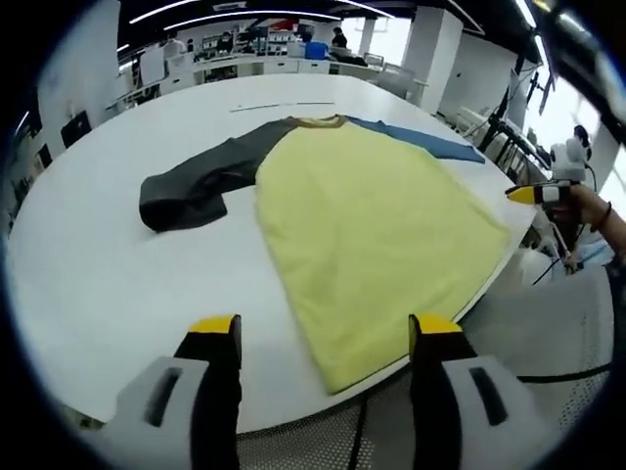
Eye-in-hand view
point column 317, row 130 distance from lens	35.7 cm
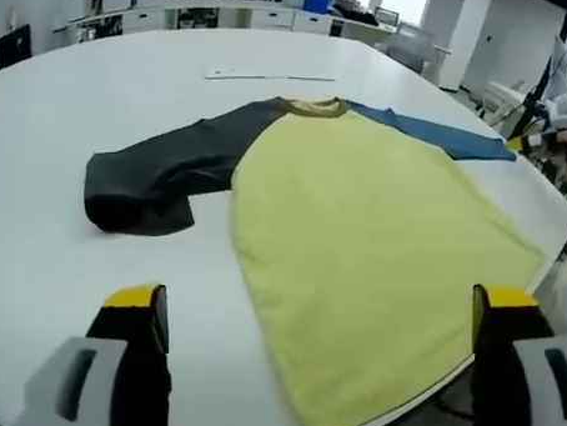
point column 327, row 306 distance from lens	19.4 cm
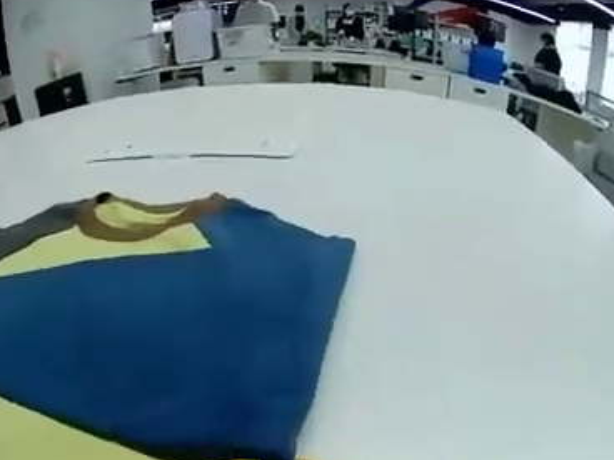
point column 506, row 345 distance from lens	16.1 cm
